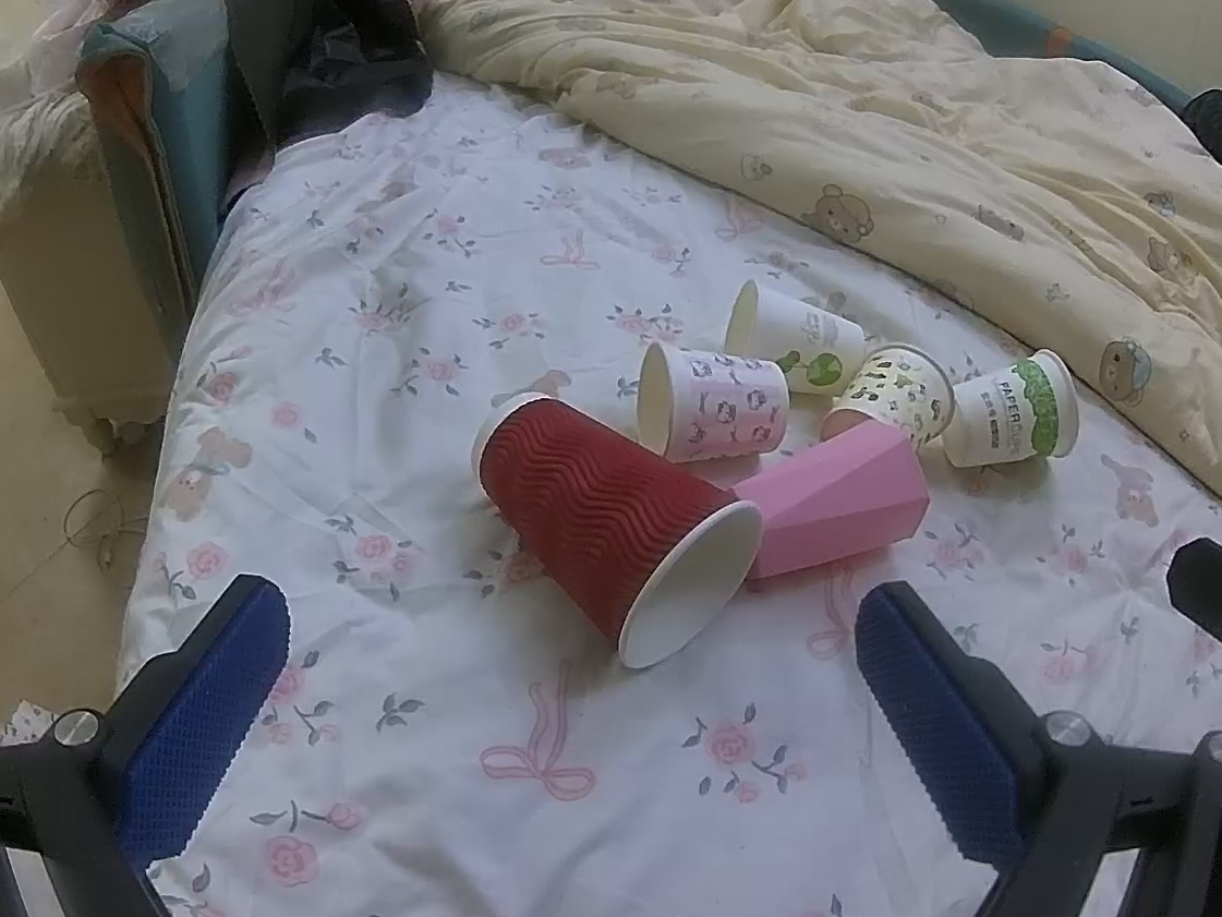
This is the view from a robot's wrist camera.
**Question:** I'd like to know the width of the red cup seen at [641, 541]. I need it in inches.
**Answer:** Around 2.8 inches, I'd say.

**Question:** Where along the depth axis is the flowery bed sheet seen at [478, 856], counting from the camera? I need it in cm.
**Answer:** Around 21.1 centimetres.

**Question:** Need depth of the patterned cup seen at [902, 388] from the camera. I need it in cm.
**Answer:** Depth: 35.5 centimetres.

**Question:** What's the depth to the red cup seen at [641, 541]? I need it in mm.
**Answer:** I'd say 250 millimetres.

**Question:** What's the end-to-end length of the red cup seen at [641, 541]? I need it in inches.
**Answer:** close to 5.6 inches

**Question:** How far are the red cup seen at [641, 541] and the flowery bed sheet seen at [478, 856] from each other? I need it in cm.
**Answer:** About 14.2 centimetres, straight-line.

